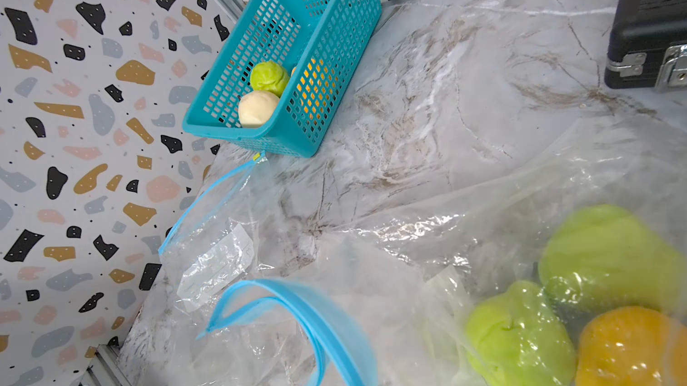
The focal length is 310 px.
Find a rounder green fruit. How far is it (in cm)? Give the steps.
Location: (519, 343)
Edges: (478, 373), (562, 322)
Size in the image = √((562 − 478)² + (373 − 322)²) = 98 px
Physical size ≈ 6.9 cm
Distance from the camera = focal length × physical size ÷ size in the image = 310 × 6.9 ÷ 98 = 21.8 cm
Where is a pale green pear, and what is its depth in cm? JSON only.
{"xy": [613, 260], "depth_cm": 21.5}
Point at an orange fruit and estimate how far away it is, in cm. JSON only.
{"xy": [649, 373], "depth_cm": 17.4}
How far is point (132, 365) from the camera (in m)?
0.53
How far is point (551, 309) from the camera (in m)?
0.22
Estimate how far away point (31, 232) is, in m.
0.51
